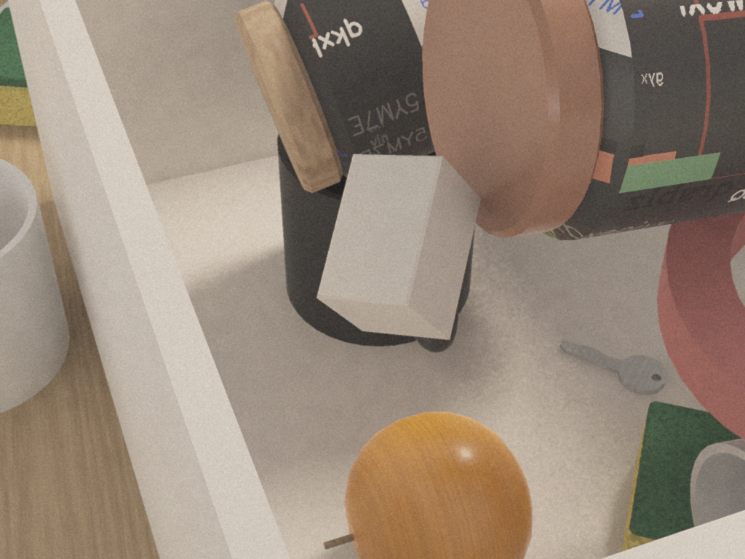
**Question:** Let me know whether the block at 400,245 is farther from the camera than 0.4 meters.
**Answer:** No

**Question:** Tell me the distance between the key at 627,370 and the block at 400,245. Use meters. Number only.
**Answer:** 0.230

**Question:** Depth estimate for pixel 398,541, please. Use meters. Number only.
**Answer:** 0.390

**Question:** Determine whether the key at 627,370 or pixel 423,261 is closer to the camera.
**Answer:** pixel 423,261

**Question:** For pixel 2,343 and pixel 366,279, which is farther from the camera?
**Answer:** pixel 2,343

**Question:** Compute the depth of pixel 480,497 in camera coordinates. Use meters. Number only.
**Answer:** 0.390

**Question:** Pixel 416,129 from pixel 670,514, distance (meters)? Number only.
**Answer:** 0.159

